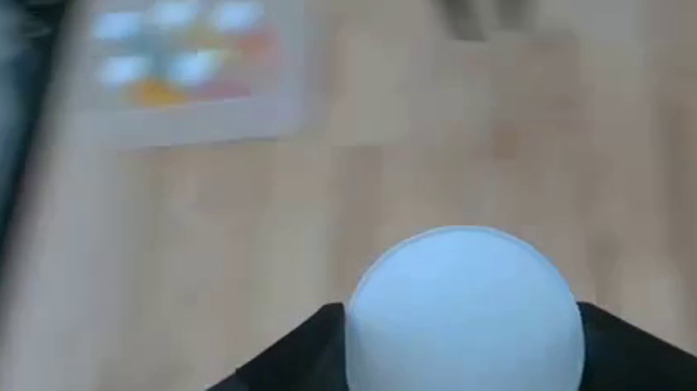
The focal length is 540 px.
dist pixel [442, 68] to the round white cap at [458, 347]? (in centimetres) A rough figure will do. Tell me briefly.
The Euclidean distance from pixel [442, 68] to the round white cap at [458, 347] measures 34 centimeters.
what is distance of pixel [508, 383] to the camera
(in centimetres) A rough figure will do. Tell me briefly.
The camera is separated from pixel [508, 383] by 9 centimeters.
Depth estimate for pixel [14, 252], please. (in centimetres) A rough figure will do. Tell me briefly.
From the viewpoint of this photo, pixel [14, 252] is 50 centimeters away.
